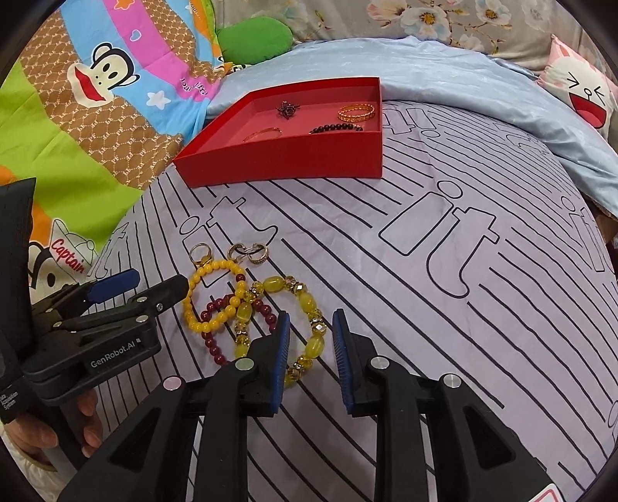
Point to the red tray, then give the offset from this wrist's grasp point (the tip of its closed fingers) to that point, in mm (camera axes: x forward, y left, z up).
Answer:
(286,162), offset (91, 25, 132)

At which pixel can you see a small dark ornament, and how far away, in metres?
(287, 110), 0.347 metres

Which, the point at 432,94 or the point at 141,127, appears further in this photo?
the point at 141,127

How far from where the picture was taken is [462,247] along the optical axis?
15.6 cm

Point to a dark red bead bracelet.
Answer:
(215, 306)

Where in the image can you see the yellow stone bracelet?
[305,305]

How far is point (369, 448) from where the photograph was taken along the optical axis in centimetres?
9.9

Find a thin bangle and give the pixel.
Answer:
(264, 131)

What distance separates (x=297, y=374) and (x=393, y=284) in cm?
8.4

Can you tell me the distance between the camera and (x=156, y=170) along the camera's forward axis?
0.356 meters

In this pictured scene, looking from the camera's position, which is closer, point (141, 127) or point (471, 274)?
point (471, 274)

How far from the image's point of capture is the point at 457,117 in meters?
0.274

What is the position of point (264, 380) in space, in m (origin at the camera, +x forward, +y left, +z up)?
(0.073, 0.016, -0.041)

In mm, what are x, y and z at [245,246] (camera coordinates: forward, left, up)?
(198, 55, 11)

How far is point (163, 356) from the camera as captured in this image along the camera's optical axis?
154 millimetres

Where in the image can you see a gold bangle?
(357, 112)

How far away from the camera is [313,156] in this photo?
0.208m

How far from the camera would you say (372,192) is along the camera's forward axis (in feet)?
0.671

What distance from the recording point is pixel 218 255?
0.659 feet

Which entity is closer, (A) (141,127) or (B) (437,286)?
(B) (437,286)

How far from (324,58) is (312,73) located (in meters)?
0.218

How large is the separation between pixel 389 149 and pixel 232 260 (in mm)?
205

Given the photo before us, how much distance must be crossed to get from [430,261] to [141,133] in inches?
21.52
